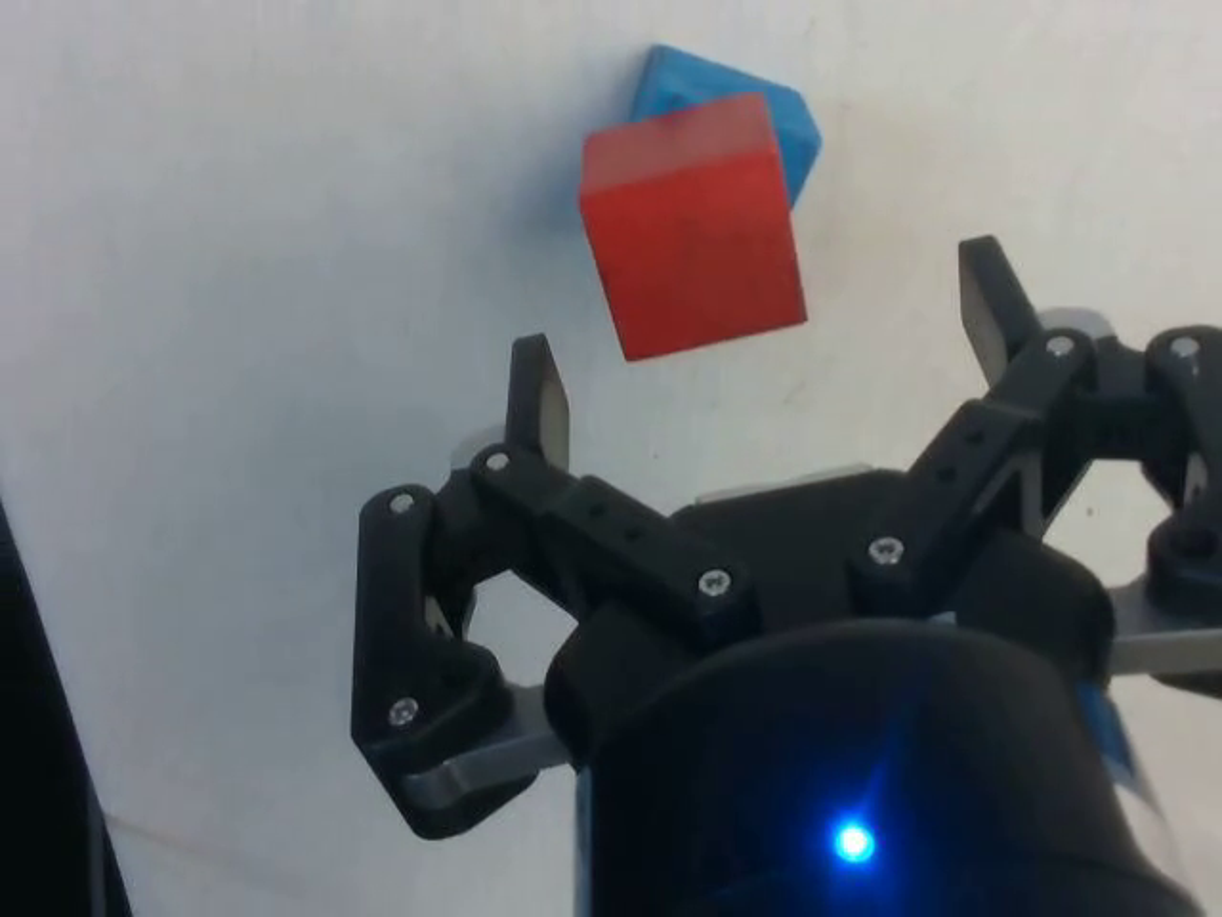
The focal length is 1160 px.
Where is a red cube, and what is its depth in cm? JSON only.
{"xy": [684, 205], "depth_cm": 28.1}
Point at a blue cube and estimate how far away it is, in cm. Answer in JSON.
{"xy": [676, 81], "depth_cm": 32.6}
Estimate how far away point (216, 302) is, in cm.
41.0
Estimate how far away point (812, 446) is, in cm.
43.6
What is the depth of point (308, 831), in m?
0.563
